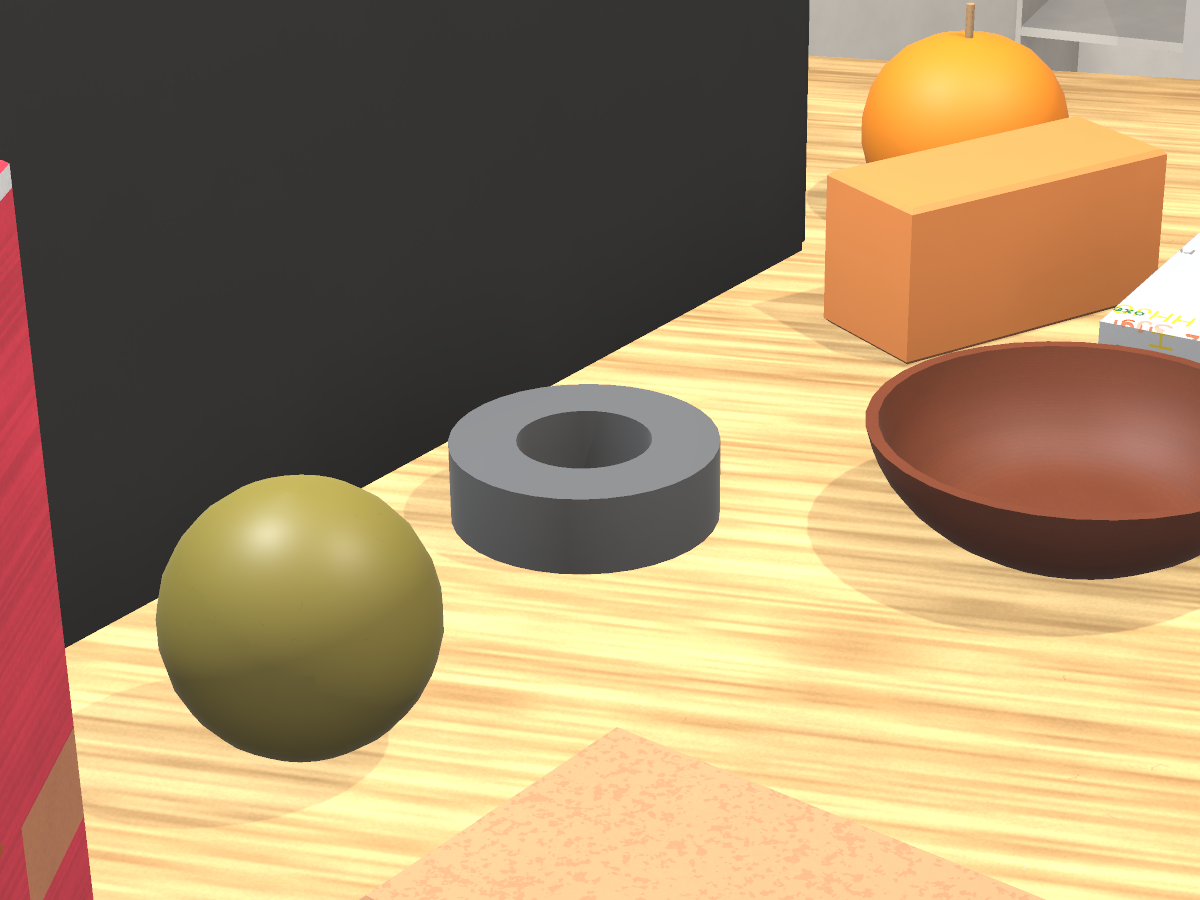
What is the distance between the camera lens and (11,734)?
0.386 m

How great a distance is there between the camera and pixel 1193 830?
1.658 feet

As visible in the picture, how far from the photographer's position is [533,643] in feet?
1.883

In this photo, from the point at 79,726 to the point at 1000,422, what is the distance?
0.772 feet

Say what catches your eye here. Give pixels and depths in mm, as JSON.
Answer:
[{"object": "ball", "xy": [300, 618], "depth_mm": 499}]

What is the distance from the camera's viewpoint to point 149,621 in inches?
23.04

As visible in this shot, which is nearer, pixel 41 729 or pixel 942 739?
pixel 41 729

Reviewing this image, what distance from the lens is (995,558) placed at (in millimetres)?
586

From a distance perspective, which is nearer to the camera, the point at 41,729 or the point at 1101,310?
the point at 41,729

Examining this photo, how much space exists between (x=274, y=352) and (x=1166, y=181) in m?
0.347

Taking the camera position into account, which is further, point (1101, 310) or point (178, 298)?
point (1101, 310)

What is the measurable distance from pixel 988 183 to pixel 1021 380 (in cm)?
7.9

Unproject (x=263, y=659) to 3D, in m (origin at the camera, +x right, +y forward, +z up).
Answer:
(-0.063, 0.500, -0.039)

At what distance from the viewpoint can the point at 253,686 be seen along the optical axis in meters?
0.502

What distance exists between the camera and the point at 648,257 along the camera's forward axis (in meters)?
0.720

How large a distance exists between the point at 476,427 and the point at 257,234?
0.243 ft

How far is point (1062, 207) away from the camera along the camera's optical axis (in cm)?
71.5

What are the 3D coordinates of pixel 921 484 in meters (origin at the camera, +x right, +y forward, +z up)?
(0.070, 0.580, -0.008)
